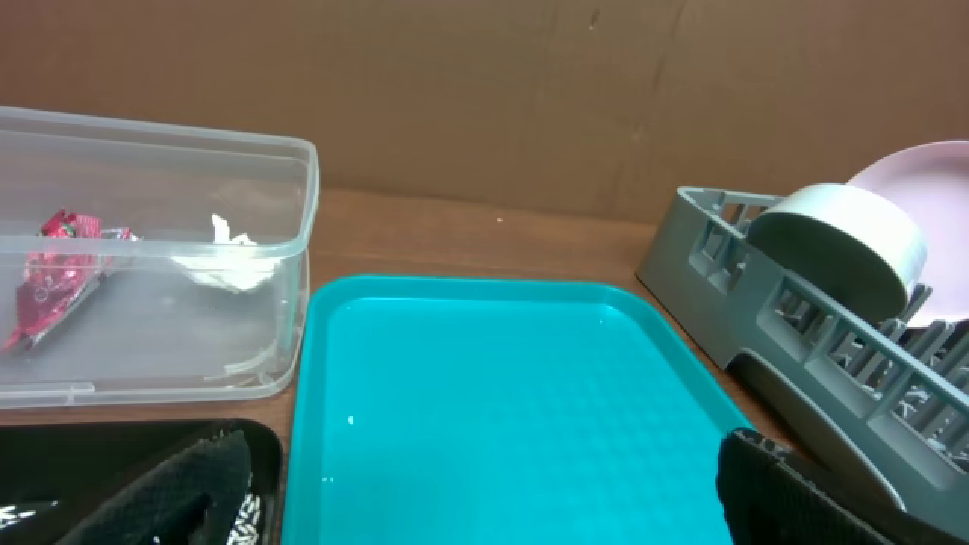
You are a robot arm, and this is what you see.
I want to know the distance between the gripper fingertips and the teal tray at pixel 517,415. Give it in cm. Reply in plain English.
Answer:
It measures 24.4cm.
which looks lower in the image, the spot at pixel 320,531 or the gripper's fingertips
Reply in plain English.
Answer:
The spot at pixel 320,531 is lower in the image.
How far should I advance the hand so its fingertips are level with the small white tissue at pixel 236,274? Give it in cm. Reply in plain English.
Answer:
About 15.4cm, forward only.
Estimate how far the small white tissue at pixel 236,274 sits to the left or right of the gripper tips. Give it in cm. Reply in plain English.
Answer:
It's 12.7cm left.
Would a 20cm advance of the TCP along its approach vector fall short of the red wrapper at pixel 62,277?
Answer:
No.
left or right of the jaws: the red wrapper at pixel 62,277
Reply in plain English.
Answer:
Left, no doubt.
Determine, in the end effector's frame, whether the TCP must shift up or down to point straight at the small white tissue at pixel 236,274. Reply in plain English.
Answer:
Go down.
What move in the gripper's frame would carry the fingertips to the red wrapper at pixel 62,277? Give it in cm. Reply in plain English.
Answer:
Move 20.0cm left, 3.1cm down and 13.5cm forward.
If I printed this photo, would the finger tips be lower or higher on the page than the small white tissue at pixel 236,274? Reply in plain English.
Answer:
The finger tips are lower in the photo.
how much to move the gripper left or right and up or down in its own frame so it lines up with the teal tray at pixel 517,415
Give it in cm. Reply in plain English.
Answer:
Go 2.1cm right and 15.9cm down.
